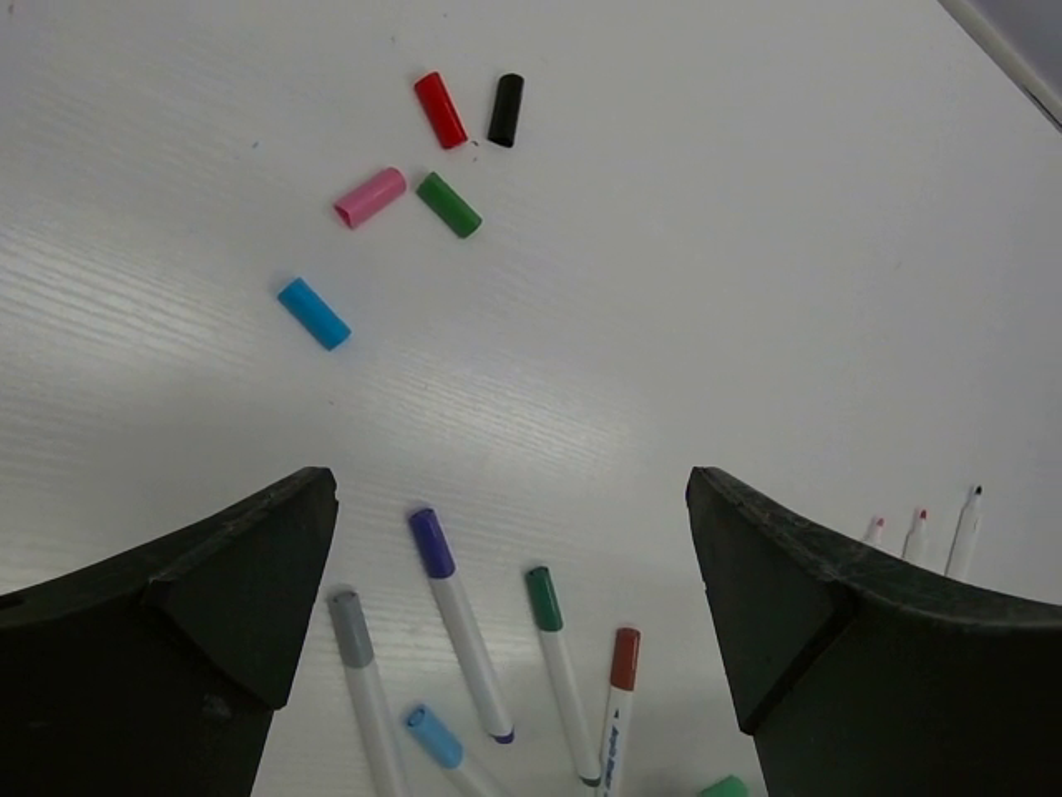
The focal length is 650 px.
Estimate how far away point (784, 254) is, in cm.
39.6
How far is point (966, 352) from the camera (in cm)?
49.5
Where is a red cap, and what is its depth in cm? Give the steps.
Pixel: (628, 638)
Opposite edges: (621, 688), (629, 627)
Size in pixels = sqrt((629 - 621)^2 + (688 - 627)^2) = 62 px
Actual size ≈ 3.2 cm
Depth = focal length * actual size / size in pixels = 650 * 3.2 / 62 = 33.5 cm
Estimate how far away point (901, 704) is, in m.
0.064
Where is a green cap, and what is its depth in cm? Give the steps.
Pixel: (540, 585)
Opposite edges: (536, 569), (551, 632)
Size in pixels = sqrt((551 - 536)^2 + (632 - 569)^2) = 65 px
Actual size ≈ 3.3 cm
Depth = focal length * actual size / size in pixels = 650 * 3.3 / 65 = 33.0 cm
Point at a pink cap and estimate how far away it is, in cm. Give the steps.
Pixel: (377, 191)
Opposite edges: (342, 216), (402, 175)
Size in pixels = sqrt((402 - 342)^2 + (216 - 175)^2) = 73 px
Actual size ≈ 3.1 cm
Depth = focal length * actual size / size in pixels = 650 * 3.1 / 73 = 27.6 cm
